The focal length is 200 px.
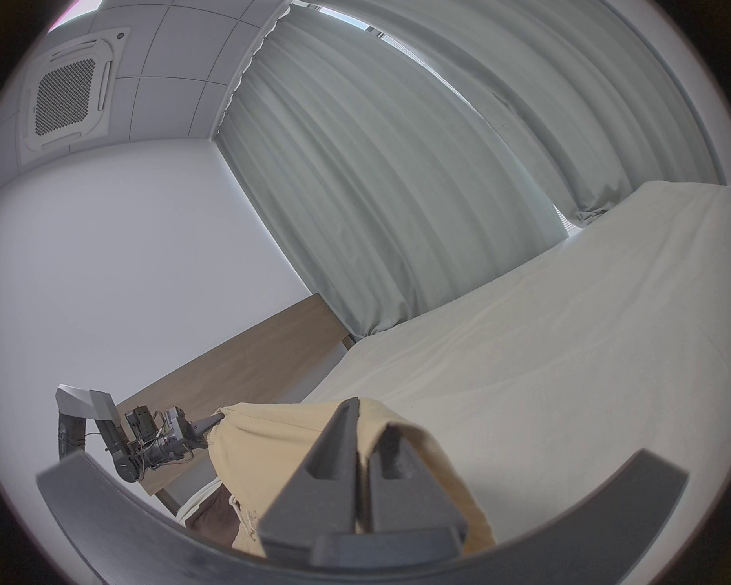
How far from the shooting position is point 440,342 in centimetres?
68.9

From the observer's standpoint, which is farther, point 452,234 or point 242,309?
point 242,309

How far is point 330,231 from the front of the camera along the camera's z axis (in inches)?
50.20

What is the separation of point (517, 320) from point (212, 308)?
4.617ft

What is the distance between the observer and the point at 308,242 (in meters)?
1.371

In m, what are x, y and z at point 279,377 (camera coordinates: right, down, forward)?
(-0.469, 0.464, 1.017)

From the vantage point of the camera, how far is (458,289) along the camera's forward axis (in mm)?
1032

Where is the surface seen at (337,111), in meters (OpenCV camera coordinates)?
(-0.155, -1.053, 0.942)

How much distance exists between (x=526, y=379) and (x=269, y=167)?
1.811 m

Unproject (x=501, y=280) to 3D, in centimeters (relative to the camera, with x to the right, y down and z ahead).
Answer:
(61.5, -5.5, 82.4)

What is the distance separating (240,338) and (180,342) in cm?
32.9

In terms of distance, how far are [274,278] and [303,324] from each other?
1.348 ft

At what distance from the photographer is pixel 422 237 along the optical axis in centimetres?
102.8

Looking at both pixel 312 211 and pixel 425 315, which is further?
pixel 312 211

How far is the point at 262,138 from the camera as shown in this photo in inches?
48.64

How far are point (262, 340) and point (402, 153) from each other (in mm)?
1247

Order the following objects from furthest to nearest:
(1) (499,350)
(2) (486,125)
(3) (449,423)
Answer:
1. (2) (486,125)
2. (1) (499,350)
3. (3) (449,423)

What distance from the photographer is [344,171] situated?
3.535 feet

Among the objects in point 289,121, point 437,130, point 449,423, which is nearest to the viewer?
point 449,423

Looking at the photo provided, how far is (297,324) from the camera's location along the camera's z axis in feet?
4.151

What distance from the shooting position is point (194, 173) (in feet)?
4.142

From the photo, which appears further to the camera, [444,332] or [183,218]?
[183,218]

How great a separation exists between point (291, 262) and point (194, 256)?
69.1cm
